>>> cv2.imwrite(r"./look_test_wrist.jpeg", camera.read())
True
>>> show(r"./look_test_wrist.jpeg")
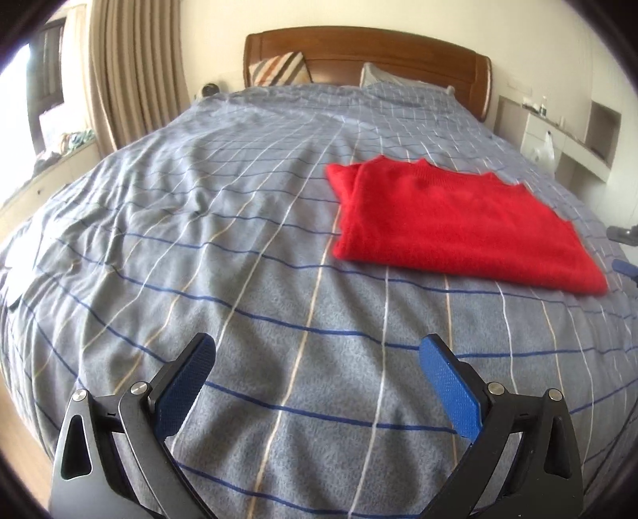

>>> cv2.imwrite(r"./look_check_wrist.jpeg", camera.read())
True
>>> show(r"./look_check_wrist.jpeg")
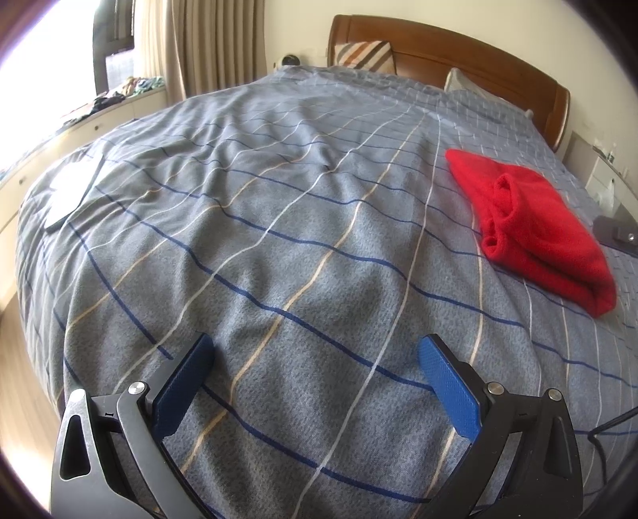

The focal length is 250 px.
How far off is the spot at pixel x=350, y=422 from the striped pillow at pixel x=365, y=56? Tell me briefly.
Close to 72.5 inches.

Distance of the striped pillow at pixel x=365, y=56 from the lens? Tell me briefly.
Looks like 46.3 inches.

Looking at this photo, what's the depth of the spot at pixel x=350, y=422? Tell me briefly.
About 3.3 inches.

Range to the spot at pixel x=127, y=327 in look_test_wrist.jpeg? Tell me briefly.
5.3 inches or so.

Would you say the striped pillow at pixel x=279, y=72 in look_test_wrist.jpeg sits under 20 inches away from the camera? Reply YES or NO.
NO

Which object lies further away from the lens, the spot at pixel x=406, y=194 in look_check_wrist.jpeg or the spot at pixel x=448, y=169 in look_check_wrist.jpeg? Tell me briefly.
Farther: the spot at pixel x=448, y=169 in look_check_wrist.jpeg

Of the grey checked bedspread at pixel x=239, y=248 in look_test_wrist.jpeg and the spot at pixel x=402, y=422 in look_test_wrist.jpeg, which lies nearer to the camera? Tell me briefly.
The spot at pixel x=402, y=422 in look_test_wrist.jpeg, it seems.

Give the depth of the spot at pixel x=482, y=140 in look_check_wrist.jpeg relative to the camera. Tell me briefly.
It's roughly 17.6 inches from the lens.

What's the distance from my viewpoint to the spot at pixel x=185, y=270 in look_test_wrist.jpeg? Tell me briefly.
Estimated at 7.0 inches.

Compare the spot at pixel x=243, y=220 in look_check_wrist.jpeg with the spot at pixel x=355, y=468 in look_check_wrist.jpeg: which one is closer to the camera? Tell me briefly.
That's the spot at pixel x=355, y=468 in look_check_wrist.jpeg.

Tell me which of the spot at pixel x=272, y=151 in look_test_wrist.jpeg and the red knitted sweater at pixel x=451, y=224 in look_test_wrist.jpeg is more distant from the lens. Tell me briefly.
My answer is the spot at pixel x=272, y=151 in look_test_wrist.jpeg.

